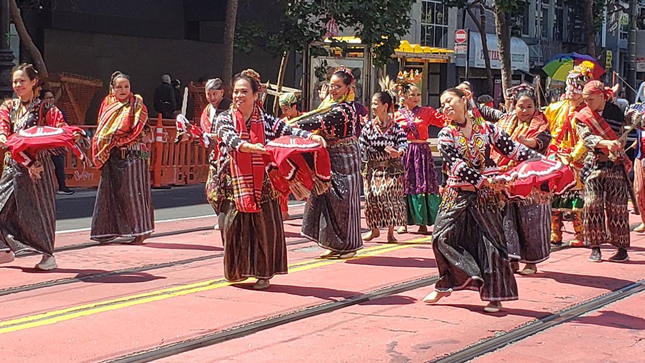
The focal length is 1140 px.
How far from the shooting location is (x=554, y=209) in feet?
39.9

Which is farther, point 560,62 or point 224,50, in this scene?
point 560,62

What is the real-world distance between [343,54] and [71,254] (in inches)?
791

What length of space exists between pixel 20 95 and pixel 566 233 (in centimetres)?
713

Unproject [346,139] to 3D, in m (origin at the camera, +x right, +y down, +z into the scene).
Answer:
(0.24, -0.42, 11.27)

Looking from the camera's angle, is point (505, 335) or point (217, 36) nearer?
point (505, 335)

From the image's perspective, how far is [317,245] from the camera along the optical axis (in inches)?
490

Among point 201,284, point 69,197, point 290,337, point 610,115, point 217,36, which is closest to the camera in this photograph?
point 290,337

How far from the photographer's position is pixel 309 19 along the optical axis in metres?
27.2

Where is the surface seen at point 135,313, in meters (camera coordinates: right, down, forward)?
(-1.36, 0.96, 8.35)

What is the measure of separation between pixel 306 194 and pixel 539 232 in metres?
2.37

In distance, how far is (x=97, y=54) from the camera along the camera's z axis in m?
26.0

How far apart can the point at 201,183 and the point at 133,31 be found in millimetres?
6906

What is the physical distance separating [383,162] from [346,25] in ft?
46.3

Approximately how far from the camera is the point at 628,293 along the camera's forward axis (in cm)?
979

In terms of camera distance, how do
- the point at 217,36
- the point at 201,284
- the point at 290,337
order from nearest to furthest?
the point at 290,337 < the point at 201,284 < the point at 217,36

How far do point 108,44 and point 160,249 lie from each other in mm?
15280

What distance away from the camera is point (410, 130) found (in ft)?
42.3

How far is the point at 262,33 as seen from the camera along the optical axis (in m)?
26.5

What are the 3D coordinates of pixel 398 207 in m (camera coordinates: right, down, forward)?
(0.85, 0.28, 12.69)

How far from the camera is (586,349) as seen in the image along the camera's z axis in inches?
302

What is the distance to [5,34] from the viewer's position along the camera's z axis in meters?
18.8

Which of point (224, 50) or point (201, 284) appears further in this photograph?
point (224, 50)
